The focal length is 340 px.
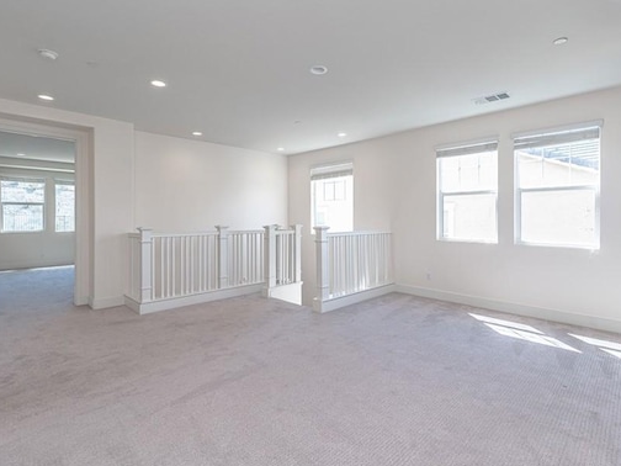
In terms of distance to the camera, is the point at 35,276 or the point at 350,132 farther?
the point at 35,276

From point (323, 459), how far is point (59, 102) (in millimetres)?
4701

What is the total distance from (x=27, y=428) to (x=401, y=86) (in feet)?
13.1

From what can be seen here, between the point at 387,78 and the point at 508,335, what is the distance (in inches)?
114

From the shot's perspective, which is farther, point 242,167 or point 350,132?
point 242,167

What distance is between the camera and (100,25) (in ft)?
7.96

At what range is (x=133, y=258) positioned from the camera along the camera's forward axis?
488 centimetres

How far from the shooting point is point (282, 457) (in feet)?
5.86

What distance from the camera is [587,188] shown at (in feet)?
12.1

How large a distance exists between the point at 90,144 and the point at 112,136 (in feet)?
1.08

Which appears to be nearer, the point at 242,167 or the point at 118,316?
the point at 118,316

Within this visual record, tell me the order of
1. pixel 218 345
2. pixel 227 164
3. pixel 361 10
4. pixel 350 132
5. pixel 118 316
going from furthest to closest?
1. pixel 227 164
2. pixel 350 132
3. pixel 118 316
4. pixel 218 345
5. pixel 361 10

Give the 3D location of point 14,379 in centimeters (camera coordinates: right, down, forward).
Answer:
(-227, 111, 274)

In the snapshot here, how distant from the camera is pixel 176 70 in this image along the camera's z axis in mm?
3198

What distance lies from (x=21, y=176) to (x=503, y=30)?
35.1 feet

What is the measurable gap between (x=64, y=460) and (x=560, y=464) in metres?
2.49

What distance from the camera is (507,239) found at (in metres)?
4.31

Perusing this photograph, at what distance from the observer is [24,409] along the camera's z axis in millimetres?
2305

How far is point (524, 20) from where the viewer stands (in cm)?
227

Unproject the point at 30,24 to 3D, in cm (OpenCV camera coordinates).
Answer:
(-196, -147, 243)

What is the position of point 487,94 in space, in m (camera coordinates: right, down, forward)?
(1.97, -1.55, 3.68)

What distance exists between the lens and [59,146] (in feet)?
23.0

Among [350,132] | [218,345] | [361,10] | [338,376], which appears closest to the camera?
[361,10]
